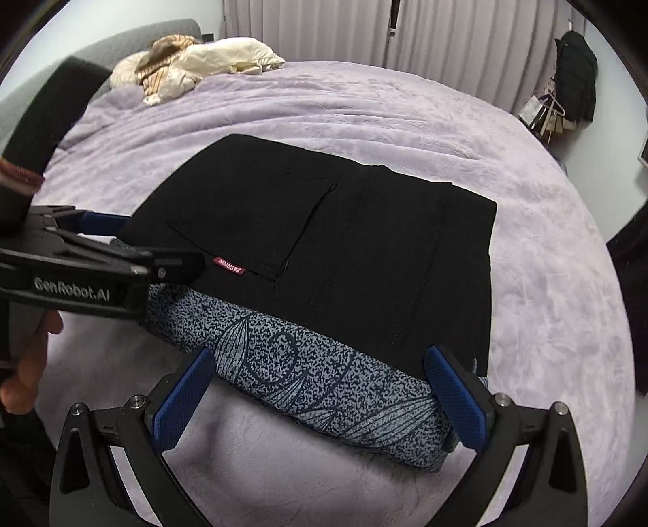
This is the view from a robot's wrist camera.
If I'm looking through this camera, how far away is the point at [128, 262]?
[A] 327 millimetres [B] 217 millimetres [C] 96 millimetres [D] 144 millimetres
[C] 96 millimetres
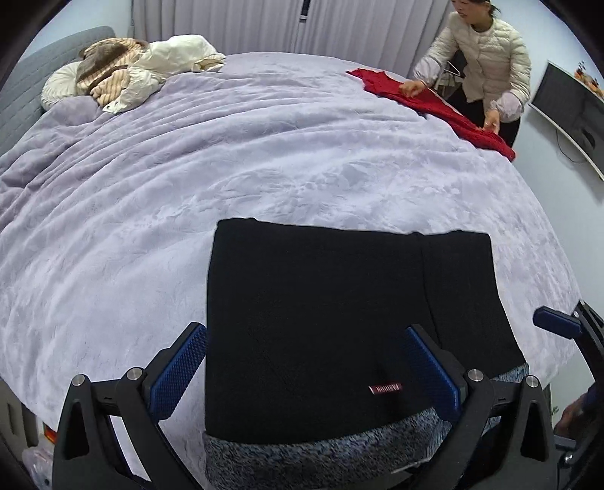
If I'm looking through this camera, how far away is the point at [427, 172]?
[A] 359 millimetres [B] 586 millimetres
[A] 359 millimetres
